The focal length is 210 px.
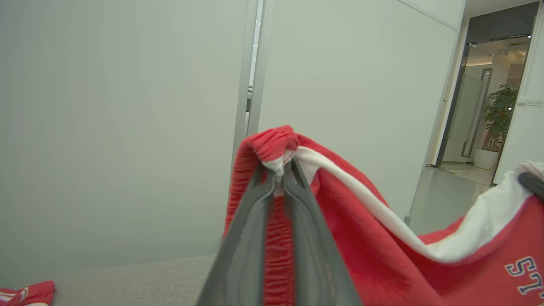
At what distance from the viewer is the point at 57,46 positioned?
49.6 cm

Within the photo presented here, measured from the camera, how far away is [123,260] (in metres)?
0.66

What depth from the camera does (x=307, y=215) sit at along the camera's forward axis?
0.07 metres

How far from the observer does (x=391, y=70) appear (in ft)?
2.99

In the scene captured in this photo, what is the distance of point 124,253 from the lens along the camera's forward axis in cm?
66.2

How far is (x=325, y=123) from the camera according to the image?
2.765ft

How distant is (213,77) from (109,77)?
0.28 m

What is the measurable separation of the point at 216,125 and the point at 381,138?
0.76 meters

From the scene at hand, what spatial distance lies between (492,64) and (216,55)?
5243mm

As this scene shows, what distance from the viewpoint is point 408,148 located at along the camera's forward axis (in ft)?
3.48

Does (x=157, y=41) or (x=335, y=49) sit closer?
(x=157, y=41)

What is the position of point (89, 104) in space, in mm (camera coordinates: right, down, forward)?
(-498, -116, 552)

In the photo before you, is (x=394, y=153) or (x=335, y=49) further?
(x=394, y=153)

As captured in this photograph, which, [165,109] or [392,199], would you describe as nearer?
[165,109]

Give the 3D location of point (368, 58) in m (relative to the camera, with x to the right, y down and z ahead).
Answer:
(0.401, -0.364, 0.853)

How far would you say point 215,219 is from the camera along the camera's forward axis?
759mm

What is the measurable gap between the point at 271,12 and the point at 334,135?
0.51m

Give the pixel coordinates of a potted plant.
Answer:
[497, 123]
